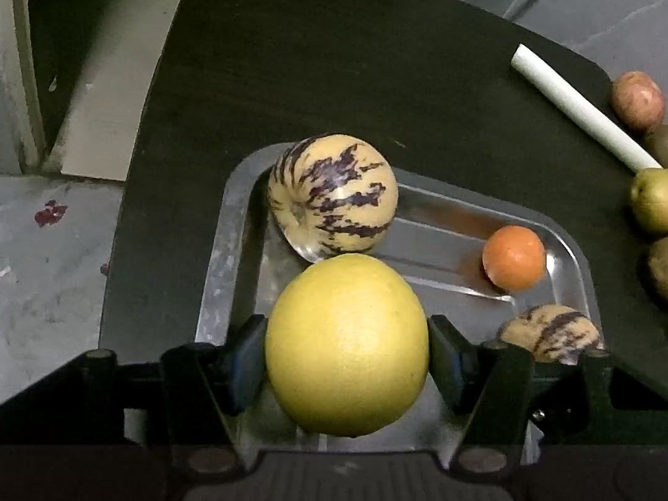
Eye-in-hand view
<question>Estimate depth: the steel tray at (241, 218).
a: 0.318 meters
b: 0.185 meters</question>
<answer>b</answer>
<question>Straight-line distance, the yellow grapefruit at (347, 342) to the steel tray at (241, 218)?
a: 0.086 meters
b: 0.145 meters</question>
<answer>a</answer>
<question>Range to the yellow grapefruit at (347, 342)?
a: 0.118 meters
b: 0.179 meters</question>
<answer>a</answer>
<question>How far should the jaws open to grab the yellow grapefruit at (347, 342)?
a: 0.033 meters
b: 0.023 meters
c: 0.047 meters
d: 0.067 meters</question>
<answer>c</answer>
